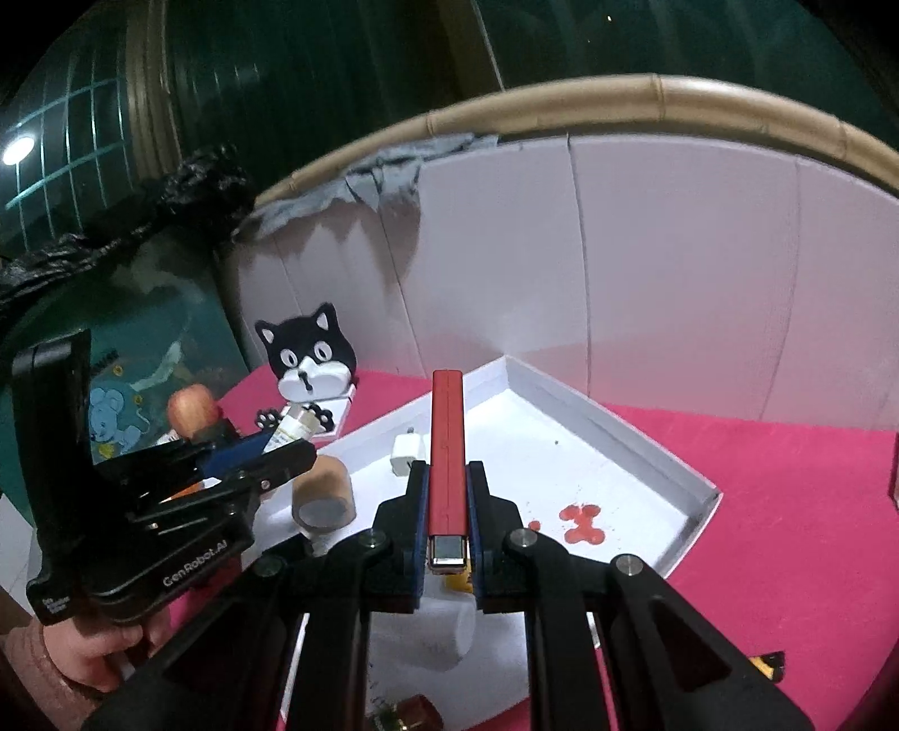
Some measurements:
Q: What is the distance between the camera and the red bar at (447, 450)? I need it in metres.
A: ~0.112m
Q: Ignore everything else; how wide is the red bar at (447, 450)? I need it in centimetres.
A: ~1.1cm
